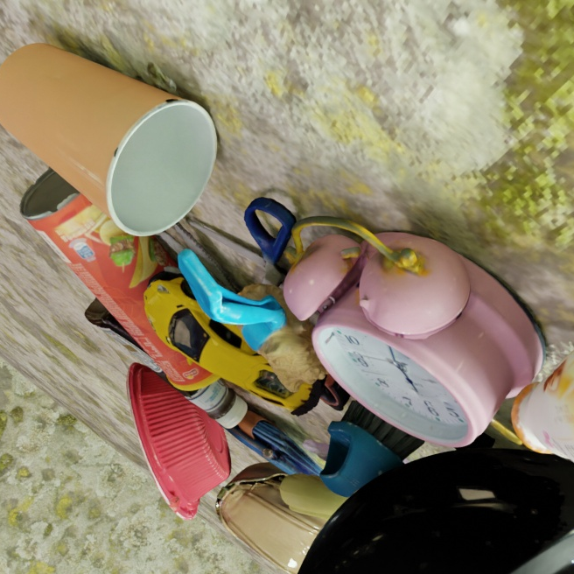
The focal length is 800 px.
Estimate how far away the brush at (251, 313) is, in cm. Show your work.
Edge pixels: (184, 249), (324, 378)
Real span parallel to the image plane ~ 10.6 cm
Span in the image = sqrt((324 - 184)**2 + (378 - 249)**2) = 190 px
Depth = focal length * real span / span in the image = 800 * 10.6 / 190 = 44.6 cm
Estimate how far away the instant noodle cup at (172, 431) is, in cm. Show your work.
Edge pixels: (132, 364), (195, 513)
Real span parallel to the image plane ~ 18.7 cm
Span in the image = sqrt((195 - 132)**2 + (513 - 364)**2) = 162 px
Depth = focal length * real span / span in the image = 800 * 18.7 / 162 = 92.3 cm
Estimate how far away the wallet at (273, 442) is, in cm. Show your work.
Edge pixels: (241, 420), (315, 474)
Real span parallel to the image plane ~ 10.4 cm
Span in the image = sqrt((315 - 241)**2 + (474 - 420)**2) = 92 px
Depth = focal length * real span / span in the image = 800 * 10.4 / 92 = 90.4 cm
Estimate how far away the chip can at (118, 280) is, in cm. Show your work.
Edge pixels: (39, 178), (216, 378)
Real span parallel to the image plane ~ 21.8 cm
Span in the image = sqrt((216 - 39)**2 + (378 - 178)**2) = 267 px
Depth = focal length * real span / span in the image = 800 * 21.8 / 267 = 65.3 cm
